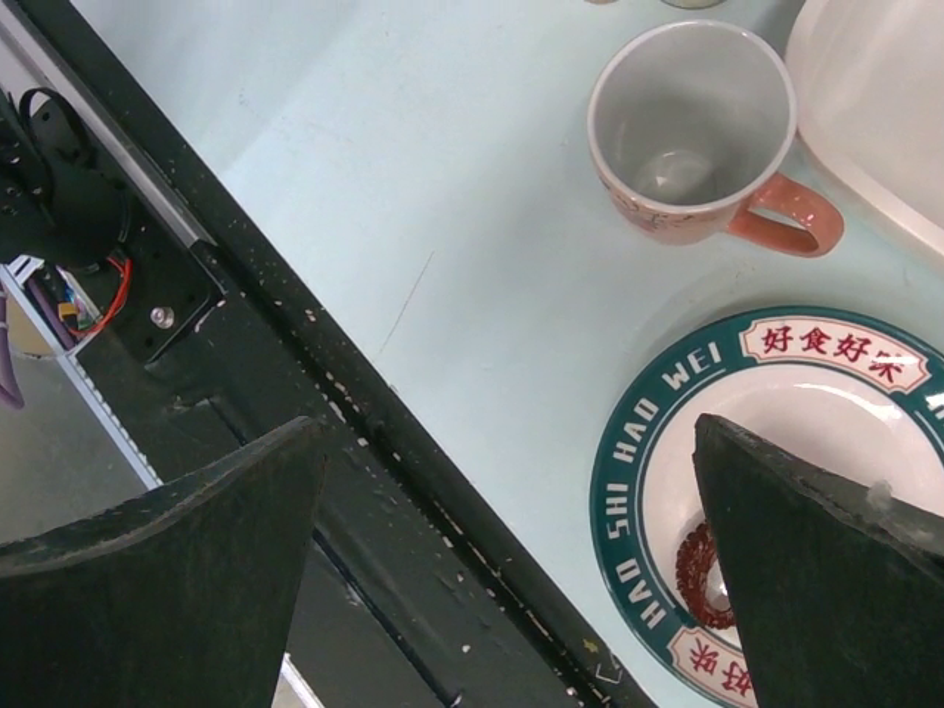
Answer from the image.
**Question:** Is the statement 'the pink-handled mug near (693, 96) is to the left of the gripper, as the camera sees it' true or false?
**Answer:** False

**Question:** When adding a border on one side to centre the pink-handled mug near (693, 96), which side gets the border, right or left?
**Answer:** Right

